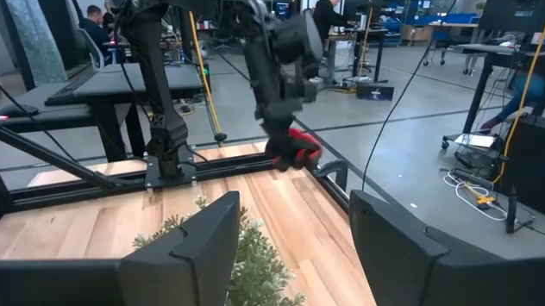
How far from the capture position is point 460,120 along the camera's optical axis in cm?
356.0

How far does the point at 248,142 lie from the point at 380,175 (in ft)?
4.465

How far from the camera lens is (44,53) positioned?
4.153 m

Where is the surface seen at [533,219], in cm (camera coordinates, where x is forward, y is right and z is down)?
(181.3, 169.7, 43.2)

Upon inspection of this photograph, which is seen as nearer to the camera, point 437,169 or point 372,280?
point 372,280

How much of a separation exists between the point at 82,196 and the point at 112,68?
924 millimetres

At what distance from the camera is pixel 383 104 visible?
417.7 cm

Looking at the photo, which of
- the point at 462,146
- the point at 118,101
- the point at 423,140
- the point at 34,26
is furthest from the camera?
the point at 34,26

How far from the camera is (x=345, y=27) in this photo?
4.620 m

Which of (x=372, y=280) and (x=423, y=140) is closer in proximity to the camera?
(x=372, y=280)

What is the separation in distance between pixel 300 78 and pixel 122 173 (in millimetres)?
542

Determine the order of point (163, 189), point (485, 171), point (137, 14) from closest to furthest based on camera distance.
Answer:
point (137, 14), point (163, 189), point (485, 171)

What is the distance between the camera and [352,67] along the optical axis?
536.5 cm

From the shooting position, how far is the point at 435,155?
274.1 cm

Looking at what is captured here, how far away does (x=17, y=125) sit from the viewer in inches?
37.85

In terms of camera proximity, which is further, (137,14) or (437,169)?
(437,169)

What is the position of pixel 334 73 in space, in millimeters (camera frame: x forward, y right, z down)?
(5345, 1177, -1515)

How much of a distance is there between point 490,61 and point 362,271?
2.685 m

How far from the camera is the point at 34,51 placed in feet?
13.445

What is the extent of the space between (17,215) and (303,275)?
0.638 m

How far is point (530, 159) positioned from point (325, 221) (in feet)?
6.590

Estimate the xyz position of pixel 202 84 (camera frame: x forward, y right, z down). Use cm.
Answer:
(112.9, -28.4, -27.9)

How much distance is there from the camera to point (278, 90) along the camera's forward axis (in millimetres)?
477
